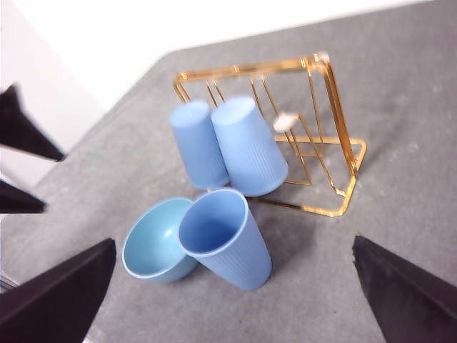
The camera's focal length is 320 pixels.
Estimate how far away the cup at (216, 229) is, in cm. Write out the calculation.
Real size ≈ 11.3 cm
Opposite edges: (202, 196), (241, 288)
Size in pixels = √((241 − 202)² + (288 − 196)²) = 100 px
Depth = focal length × real size / size in pixels = 320 × 11.3 / 100 = 36.2 cm
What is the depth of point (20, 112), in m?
0.314
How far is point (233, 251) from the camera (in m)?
0.307
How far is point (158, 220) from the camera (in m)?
0.475
